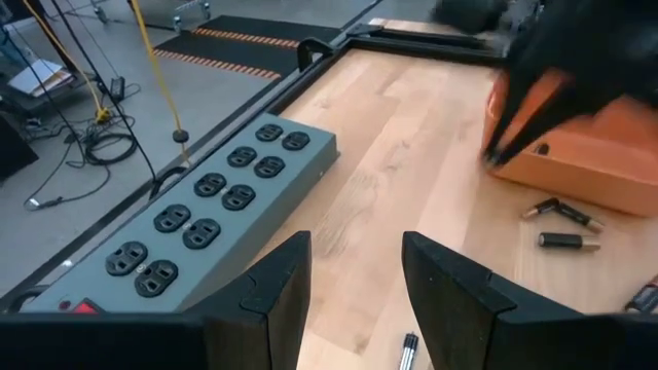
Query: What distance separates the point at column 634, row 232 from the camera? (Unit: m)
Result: 0.314 metres
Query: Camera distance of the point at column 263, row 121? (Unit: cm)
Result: 42.0 centimetres
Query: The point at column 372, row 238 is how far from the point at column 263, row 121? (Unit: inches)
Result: 8.0 inches
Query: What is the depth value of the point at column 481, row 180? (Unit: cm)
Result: 37.8 centimetres
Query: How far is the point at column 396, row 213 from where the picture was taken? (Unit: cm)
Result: 35.3 centimetres
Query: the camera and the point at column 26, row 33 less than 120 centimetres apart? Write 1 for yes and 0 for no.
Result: 0
